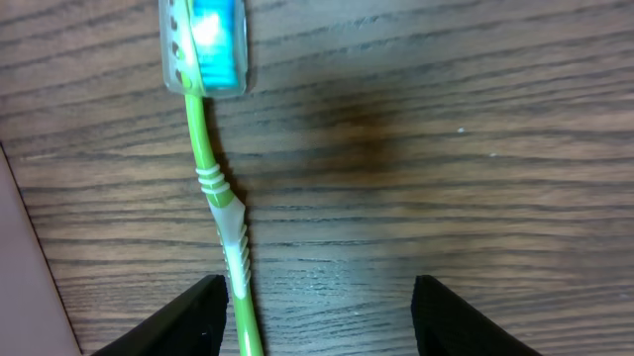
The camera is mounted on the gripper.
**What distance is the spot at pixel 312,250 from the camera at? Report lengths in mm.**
126 millimetres

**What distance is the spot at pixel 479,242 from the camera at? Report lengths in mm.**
121 millimetres

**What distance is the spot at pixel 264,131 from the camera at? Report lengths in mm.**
114 millimetres

